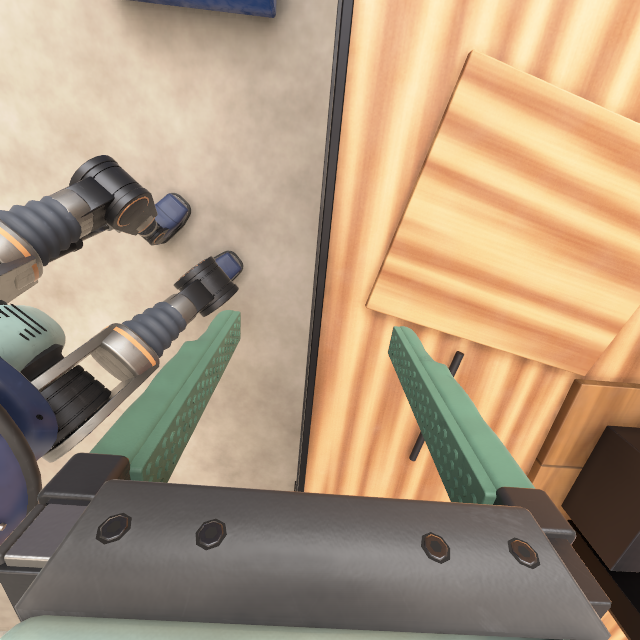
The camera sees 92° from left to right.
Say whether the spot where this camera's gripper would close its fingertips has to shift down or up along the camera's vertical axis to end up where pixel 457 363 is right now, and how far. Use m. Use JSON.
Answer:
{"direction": "down", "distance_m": 0.047}

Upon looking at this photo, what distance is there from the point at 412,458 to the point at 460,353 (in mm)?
176

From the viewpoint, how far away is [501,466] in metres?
0.082

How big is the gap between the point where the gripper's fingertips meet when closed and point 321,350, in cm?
22.3

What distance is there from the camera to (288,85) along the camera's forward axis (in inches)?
37.64

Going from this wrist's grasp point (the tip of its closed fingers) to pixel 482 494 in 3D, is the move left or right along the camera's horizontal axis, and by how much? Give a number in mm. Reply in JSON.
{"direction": "right", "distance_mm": 42}

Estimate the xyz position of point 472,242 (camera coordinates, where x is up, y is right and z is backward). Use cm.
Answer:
(8.2, 16.1, -32.8)

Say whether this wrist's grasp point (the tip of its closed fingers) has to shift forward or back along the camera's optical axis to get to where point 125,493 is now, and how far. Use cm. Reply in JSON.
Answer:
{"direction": "back", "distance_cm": 11.4}

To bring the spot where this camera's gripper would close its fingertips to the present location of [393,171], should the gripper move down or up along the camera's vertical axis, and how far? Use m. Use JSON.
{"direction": "up", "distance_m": 0.155}

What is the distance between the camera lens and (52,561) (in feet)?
0.145

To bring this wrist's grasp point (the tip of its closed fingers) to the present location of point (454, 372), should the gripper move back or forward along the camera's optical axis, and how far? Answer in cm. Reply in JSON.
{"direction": "forward", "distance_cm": 22.3}

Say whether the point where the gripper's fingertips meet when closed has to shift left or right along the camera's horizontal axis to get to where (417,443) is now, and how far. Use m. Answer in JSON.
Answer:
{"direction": "right", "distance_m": 0.140}

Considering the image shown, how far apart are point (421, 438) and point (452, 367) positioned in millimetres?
117

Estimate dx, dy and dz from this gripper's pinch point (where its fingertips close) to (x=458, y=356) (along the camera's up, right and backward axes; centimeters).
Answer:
(-3.8, 17.3, -21.5)

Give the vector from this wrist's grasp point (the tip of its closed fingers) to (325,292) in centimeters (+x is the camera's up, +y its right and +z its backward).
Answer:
(3.9, 0.8, -19.1)

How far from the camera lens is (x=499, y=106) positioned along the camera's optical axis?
0.921ft

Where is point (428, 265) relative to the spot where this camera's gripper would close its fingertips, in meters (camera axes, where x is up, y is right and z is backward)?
(0.066, 0.120, -0.169)

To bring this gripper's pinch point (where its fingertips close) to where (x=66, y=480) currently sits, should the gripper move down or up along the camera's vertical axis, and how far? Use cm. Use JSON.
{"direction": "down", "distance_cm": 2.6}

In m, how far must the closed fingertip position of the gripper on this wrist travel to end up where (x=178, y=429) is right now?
0.090
